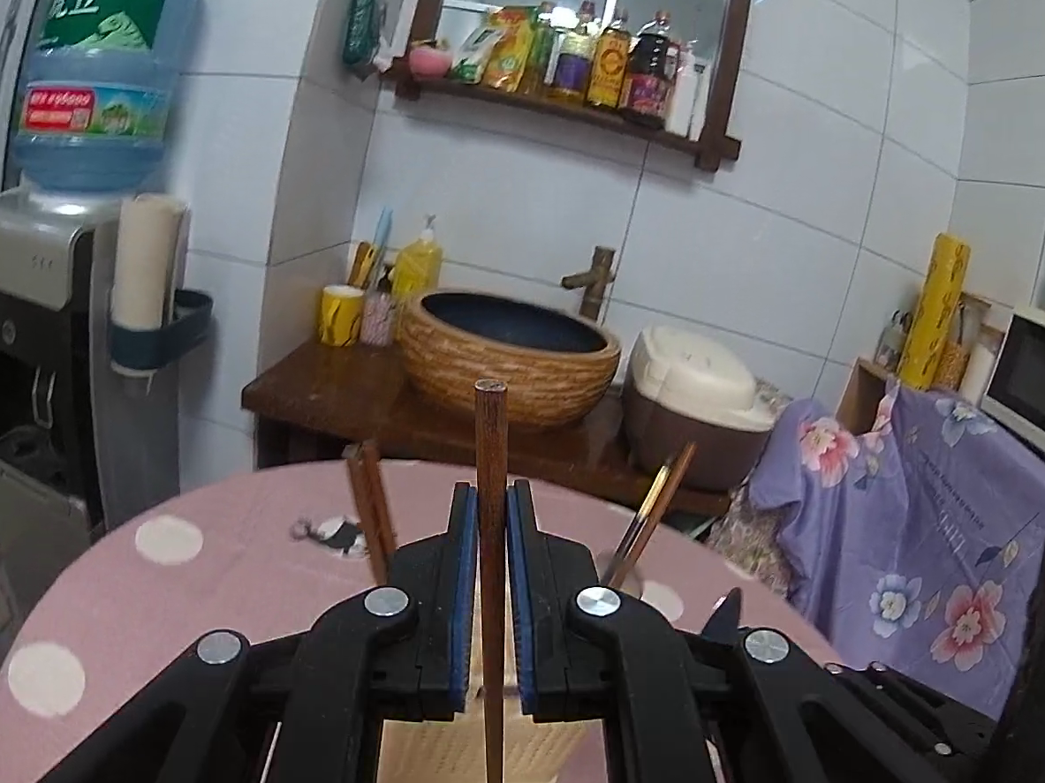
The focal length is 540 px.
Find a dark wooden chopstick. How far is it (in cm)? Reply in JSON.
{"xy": [679, 466], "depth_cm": 30.7}
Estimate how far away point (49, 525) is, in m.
0.63
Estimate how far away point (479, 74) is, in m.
0.97
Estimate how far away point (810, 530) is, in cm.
73.2
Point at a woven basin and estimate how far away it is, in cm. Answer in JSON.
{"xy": [557, 362], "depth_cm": 78.7}
